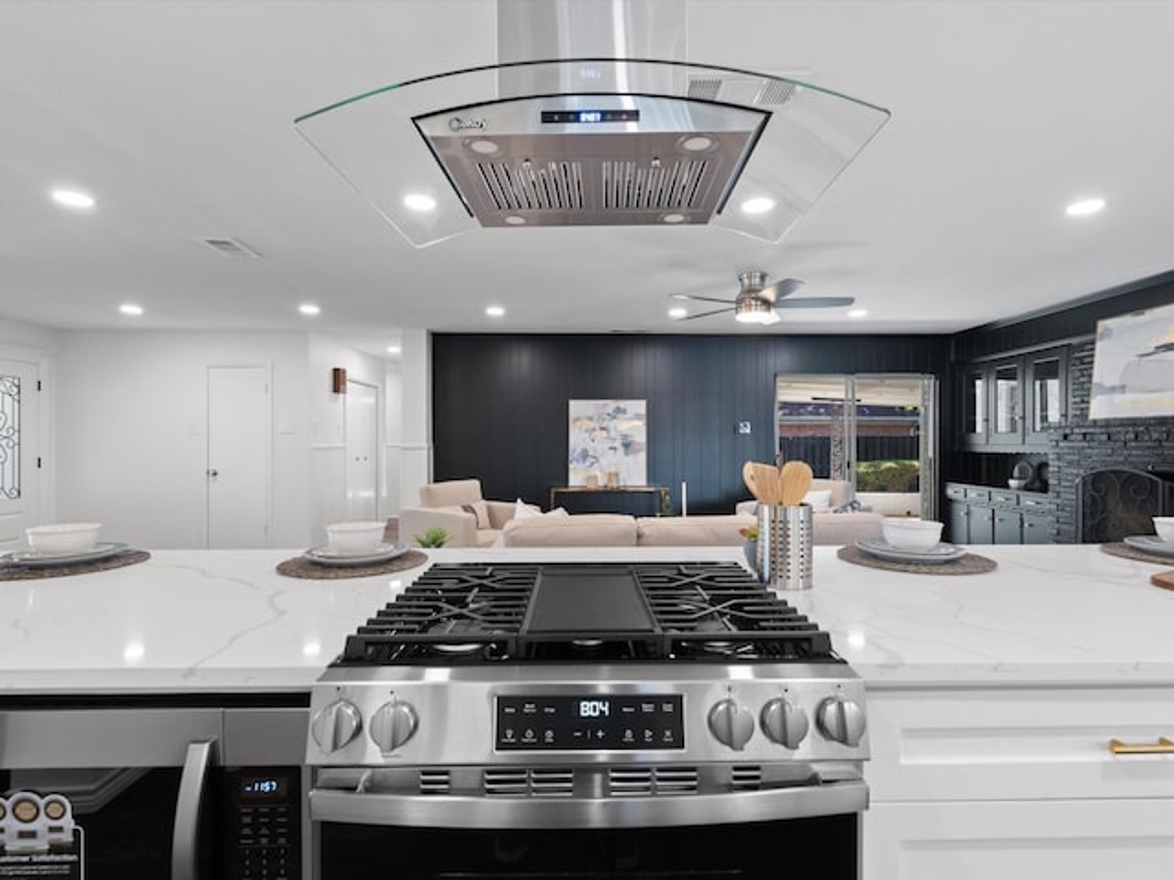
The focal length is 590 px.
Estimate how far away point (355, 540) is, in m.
1.452
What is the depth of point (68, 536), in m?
1.447
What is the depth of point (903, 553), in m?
1.448
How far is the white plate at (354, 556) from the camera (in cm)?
143.3
